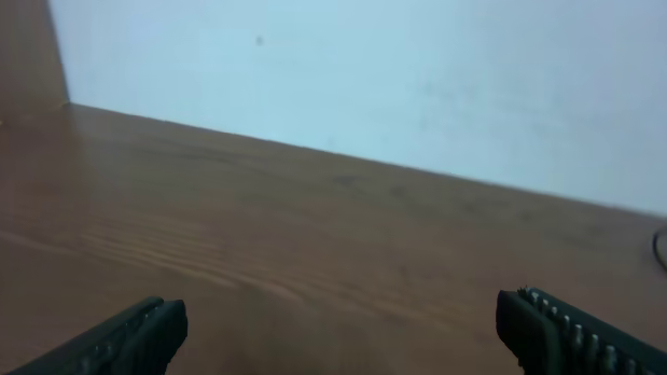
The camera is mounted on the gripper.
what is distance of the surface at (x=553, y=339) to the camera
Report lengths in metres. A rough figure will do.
0.07 metres
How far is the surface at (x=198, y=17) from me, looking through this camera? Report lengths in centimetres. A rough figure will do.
56 centimetres
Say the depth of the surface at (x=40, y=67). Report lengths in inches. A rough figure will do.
23 inches
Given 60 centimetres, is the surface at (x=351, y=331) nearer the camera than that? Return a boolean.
true
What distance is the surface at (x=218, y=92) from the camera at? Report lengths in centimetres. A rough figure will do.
61 centimetres
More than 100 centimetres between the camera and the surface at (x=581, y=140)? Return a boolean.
false
